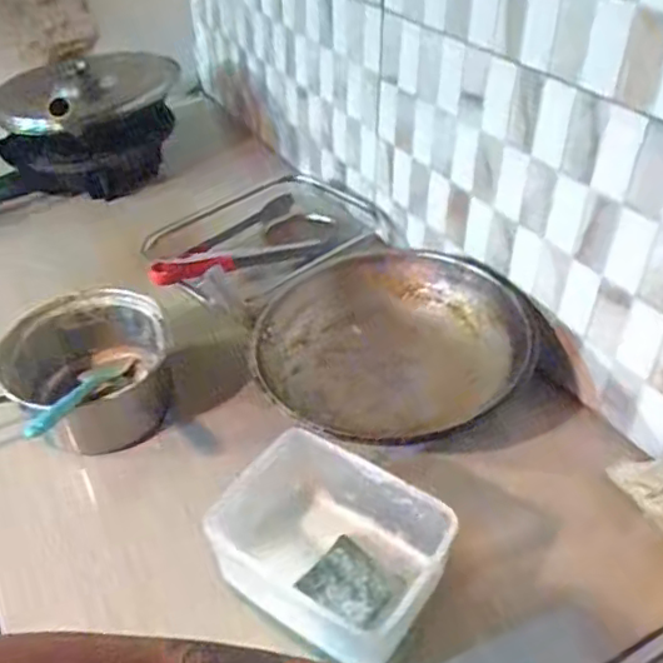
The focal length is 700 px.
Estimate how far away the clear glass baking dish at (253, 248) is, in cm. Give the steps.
Endpoints: (160, 286), (363, 199)
True span ≈ 28.7 cm
Apparent span = √((363 − 160)² + (286 − 199)²) = 221 px
Distance from the camera = focal length × true span ÷ apparent span = 700 × 28.7 ÷ 221 = 90.9 cm
